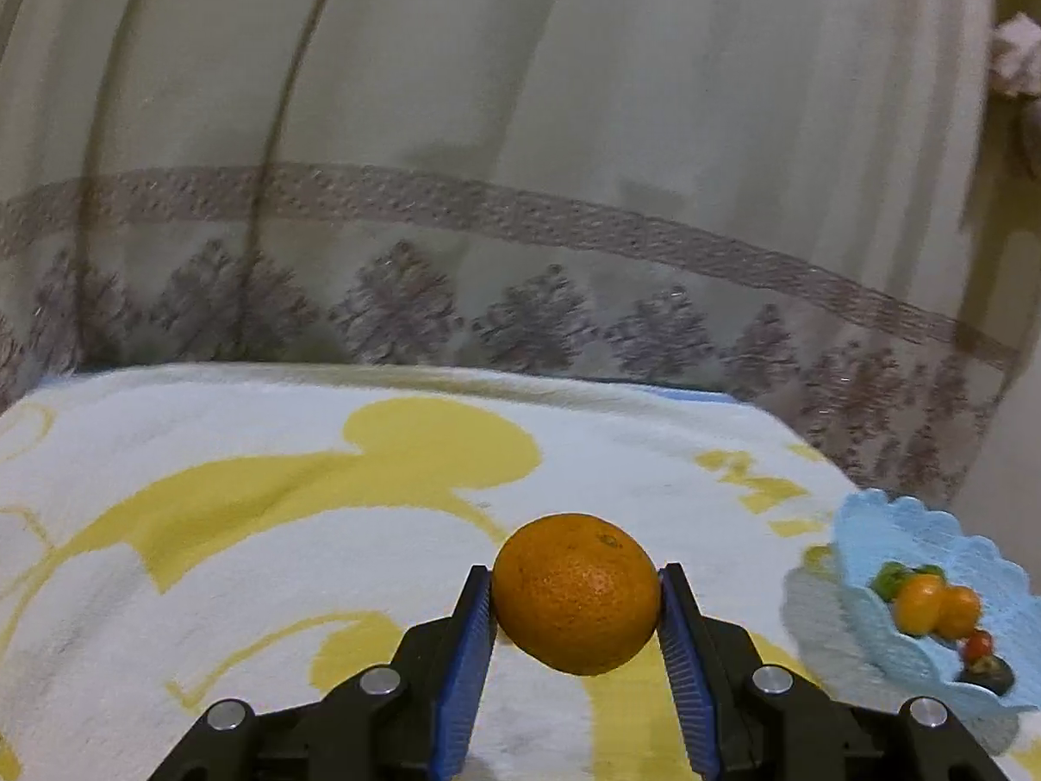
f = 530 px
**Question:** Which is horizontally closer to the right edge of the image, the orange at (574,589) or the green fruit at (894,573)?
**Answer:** The green fruit

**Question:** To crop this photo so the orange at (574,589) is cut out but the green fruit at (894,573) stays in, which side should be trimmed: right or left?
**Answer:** Left

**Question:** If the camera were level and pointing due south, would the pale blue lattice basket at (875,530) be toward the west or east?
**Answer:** West

